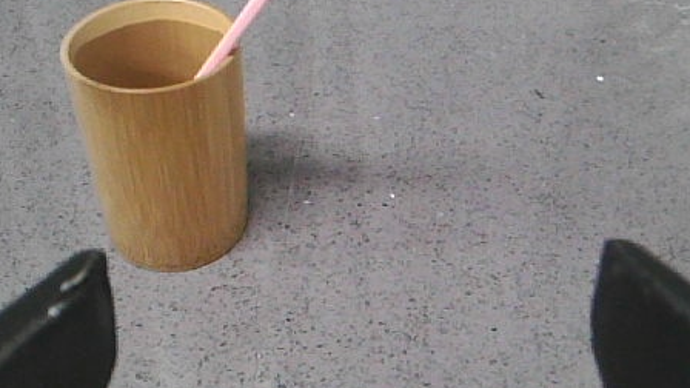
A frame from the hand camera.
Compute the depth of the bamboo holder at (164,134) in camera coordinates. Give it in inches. about 13.7 inches
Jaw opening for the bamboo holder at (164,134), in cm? about 7.7 centimeters
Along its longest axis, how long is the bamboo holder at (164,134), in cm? about 14.7 centimeters
